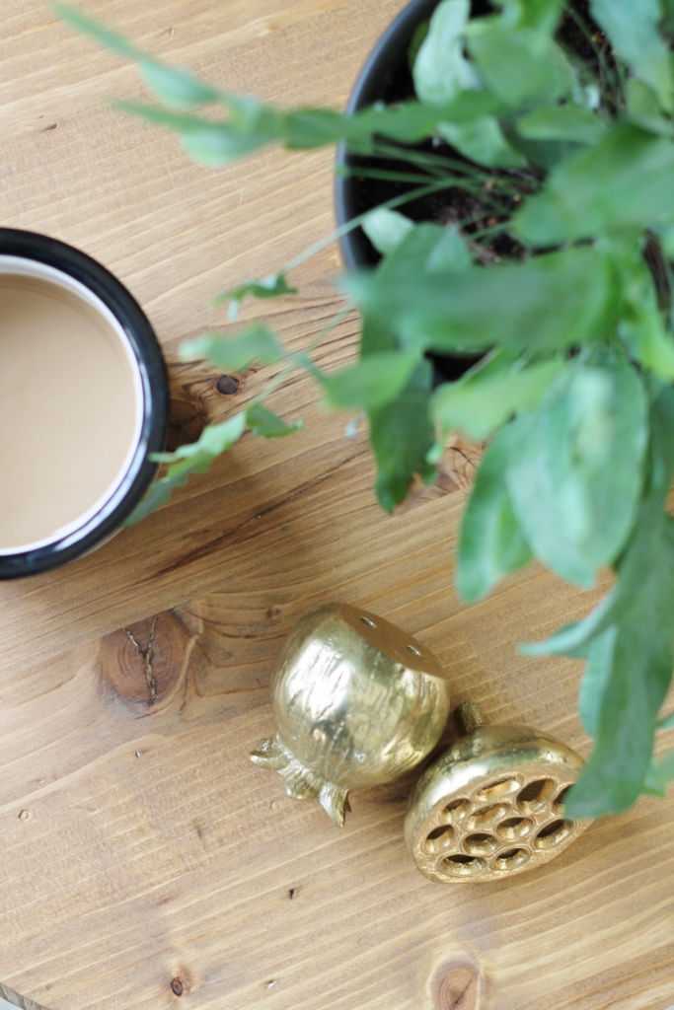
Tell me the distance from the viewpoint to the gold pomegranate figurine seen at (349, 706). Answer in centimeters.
I'd estimate 37.2 cm.
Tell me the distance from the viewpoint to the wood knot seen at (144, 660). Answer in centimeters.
I'd estimate 40.8 cm.
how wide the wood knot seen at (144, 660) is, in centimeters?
I'd put it at 2.4 cm.
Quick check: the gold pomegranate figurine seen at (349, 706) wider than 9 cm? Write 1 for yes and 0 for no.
0
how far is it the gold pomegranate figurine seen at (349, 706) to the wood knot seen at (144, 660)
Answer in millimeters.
roughly 69 mm
